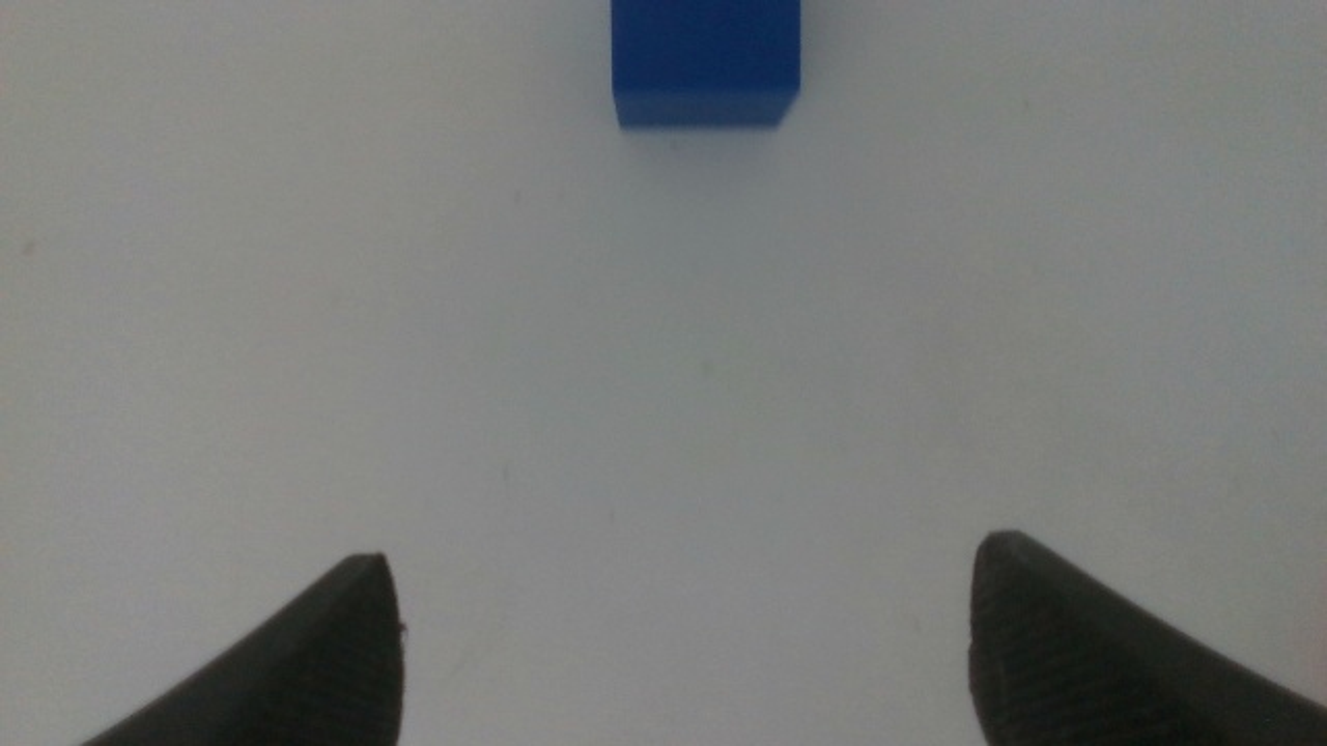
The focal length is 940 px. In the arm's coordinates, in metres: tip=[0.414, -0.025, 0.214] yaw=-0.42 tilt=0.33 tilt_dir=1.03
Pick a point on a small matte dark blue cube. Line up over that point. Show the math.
Small matte dark blue cube: at (708, 52)
Spot straight below the gripper: (655, 448)
Offset right in the picture ≈ 0.017 m
Offset up in the picture ≈ 0.113 m
Picture right, in the arm's axes = (cos(yaw), sin(yaw)) = (cos(-0.42), sin(-0.42)) = (0.913, -0.408)
Picture up, in the arm's axes = (-sin(yaw), cos(yaw)) = (0.408, 0.913)
Move = offset right * picture right + offset up * picture up = 0.017 * (0.913, -0.408) + 0.113 * (0.408, 0.913) = (0.062, 0.096) m
Goal = tip + move = (0.414, -0.025) + (0.062, 0.096) = (0.476, 0.071) m
Distance to move = sqrt(0.062^2 + 0.096^2) = 0.114 m
Lined up before the move (within 0.02 m)? 0.114 >= 0.02, so no
